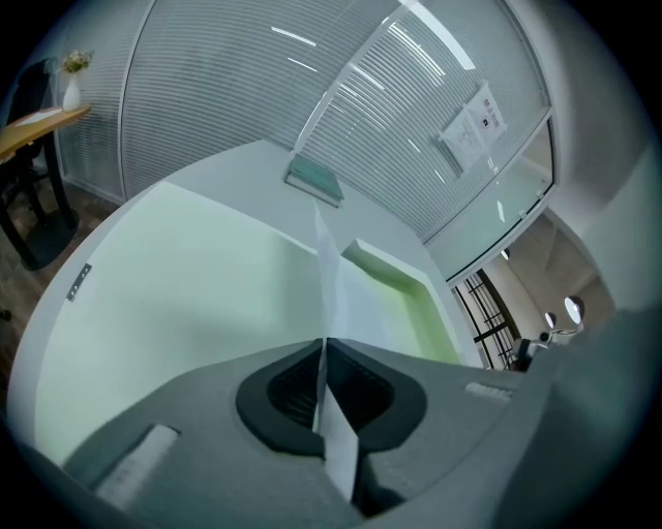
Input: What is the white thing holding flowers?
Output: It is a vase standing on a wooden table.
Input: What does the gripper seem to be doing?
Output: It seems to be picking up or placing a thin white sheet at a white tabletop.
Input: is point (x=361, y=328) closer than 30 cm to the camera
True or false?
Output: true
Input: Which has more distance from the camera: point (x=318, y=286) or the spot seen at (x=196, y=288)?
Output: point (x=318, y=286)
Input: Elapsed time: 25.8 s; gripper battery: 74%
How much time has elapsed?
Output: 25.8 s
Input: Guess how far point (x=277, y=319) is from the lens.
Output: 15.1 cm
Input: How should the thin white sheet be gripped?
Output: Gently, without creasing it.
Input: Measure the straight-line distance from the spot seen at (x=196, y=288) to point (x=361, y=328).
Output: 19.9 cm
